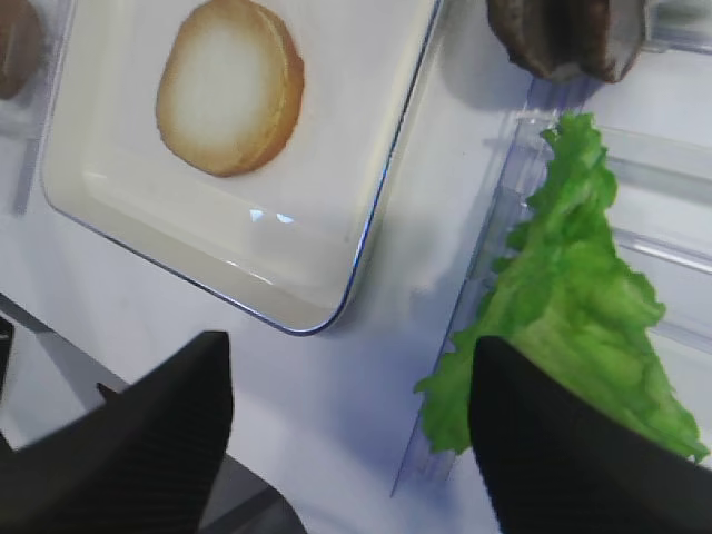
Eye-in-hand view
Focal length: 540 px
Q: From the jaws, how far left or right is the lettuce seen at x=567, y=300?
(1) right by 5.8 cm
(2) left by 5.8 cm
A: 1
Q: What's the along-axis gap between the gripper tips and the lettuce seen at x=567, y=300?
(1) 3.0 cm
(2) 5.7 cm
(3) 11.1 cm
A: 1
